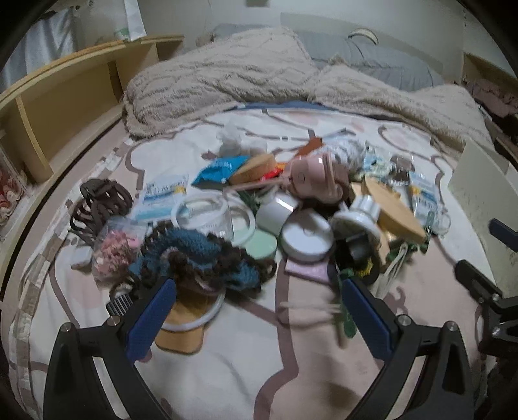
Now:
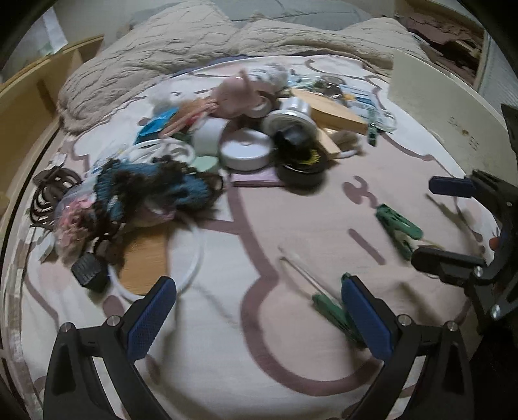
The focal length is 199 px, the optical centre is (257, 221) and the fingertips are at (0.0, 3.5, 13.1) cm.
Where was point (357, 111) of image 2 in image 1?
[420, 211]
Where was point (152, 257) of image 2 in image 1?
[191, 326]
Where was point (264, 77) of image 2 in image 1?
[342, 157]
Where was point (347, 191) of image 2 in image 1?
[386, 302]
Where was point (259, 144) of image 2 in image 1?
[320, 237]
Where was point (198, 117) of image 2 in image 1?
[270, 191]
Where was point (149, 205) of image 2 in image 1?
[198, 280]
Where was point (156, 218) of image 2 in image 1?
[204, 293]
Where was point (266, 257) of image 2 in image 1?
[295, 353]
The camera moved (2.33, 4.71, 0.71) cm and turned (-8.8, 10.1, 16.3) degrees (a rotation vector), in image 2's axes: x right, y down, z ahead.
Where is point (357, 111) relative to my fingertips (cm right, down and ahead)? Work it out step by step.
In image 1: (420, 211)
Lens distortion: too large to triangulate
Estimated depth ≈ 21.1 cm
Right of the camera ≈ 13.4 cm
Down from the camera ≈ -14.7 cm
From the fingertips = (right, down, depth) - fingertips = (13.4, -14.7, 21.1) - (0.0, 3.5, 13.1) = (13.4, -18.2, 8.0) cm
If I closed now, would that point be between the fingertips? no
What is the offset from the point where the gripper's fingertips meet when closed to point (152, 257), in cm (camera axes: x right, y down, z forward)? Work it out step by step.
In image 1: (191, 326)
Lens distortion: too large to triangulate
Estimated depth ≈ 13.0 cm
Right of the camera ≈ -7.7 cm
Down from the camera ≈ 2.6 cm
From the fingertips = (right, down, depth) - fingertips = (-7.7, 2.6, 13.0) - (0.0, 3.5, 13.1) = (-7.7, -0.9, -0.1) cm
If I closed now, would that point be between the fingertips? no
